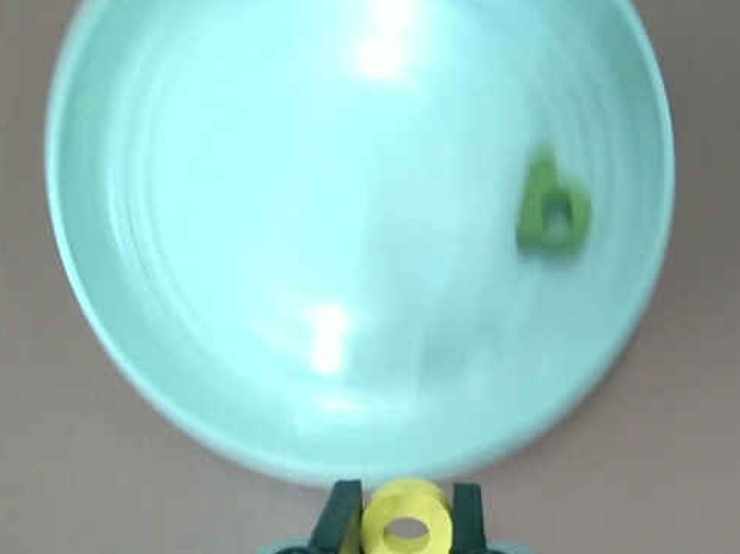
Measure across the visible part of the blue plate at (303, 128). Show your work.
Real span ~ 19.6 cm
Edge pixels: (51, 210), (670, 210)
Span in the image = 670 - 51 = 619 px
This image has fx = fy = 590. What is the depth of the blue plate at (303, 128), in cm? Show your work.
Distance = focal length * real span / span in the image = 590 * 19.6 / 619 = 18.7 cm
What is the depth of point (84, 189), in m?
0.19
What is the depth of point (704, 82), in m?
0.21
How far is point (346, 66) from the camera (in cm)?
20.2
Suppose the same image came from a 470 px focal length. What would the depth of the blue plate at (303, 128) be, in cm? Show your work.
Distance = focal length * real span / span in the image = 470 * 19.6 / 619 = 14.9 cm
